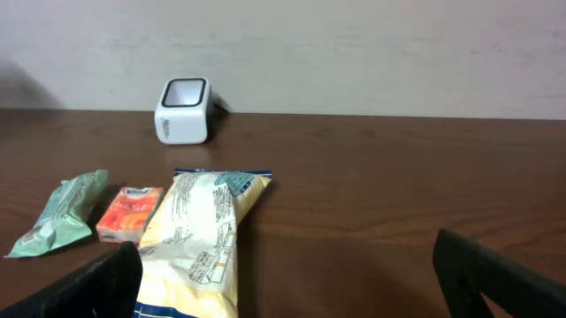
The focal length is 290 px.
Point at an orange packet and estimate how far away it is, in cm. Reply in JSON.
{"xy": [120, 225], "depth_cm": 29.8}
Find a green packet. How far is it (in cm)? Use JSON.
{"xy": [59, 228], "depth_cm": 29.6}
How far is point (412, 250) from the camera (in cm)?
29.6
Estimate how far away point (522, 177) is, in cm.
39.8
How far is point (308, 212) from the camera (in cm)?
34.8
